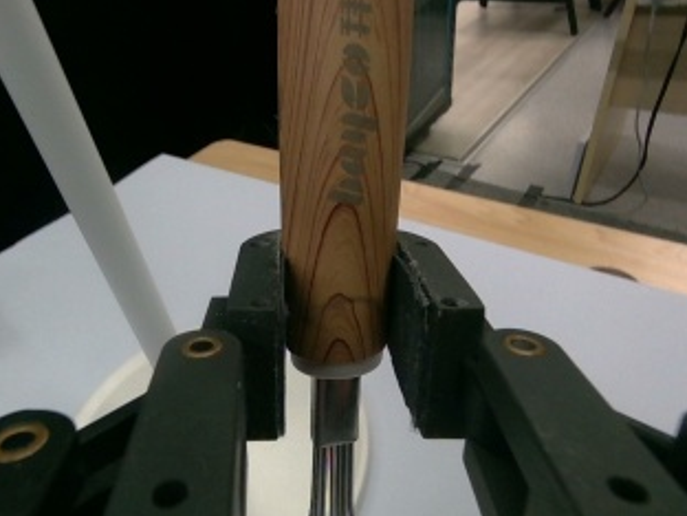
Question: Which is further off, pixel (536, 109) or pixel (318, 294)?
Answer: pixel (536, 109)

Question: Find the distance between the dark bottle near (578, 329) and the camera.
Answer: not in view

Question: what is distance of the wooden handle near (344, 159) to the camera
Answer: around 8 cm

